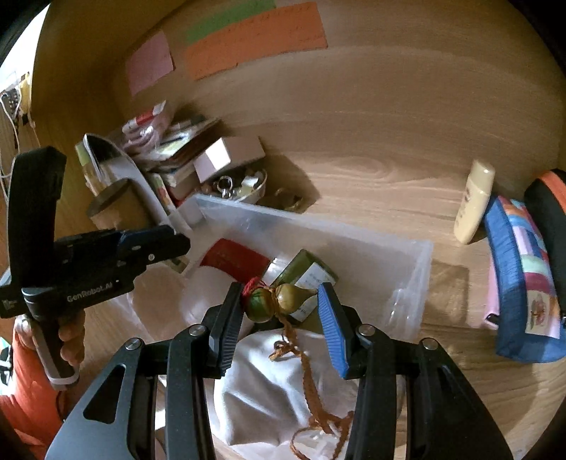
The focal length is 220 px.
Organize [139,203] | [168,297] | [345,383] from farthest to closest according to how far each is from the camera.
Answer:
[139,203], [168,297], [345,383]

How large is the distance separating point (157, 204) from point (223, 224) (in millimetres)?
112

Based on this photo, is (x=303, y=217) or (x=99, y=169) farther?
(x=99, y=169)

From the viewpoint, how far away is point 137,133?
0.259 meters

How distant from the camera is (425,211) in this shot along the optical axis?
244 mm

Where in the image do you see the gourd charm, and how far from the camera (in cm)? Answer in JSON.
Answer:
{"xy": [279, 301], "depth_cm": 11.6}

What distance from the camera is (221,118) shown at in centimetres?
28.8

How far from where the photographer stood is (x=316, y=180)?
0.974ft

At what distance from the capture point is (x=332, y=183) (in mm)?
289

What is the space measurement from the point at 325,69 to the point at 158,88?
11.65 inches

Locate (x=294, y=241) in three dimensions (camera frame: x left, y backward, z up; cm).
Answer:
(-1.4, -20.9, -0.6)

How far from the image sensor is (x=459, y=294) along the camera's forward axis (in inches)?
6.28

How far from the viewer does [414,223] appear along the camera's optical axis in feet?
0.806

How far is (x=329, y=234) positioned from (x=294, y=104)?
173mm

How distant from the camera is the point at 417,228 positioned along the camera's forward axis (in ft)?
0.780

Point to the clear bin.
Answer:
[417,283]

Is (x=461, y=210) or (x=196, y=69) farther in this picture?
(x=196, y=69)

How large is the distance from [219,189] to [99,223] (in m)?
0.198

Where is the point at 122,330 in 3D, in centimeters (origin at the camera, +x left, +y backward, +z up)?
(20.4, -20.8, -12.4)
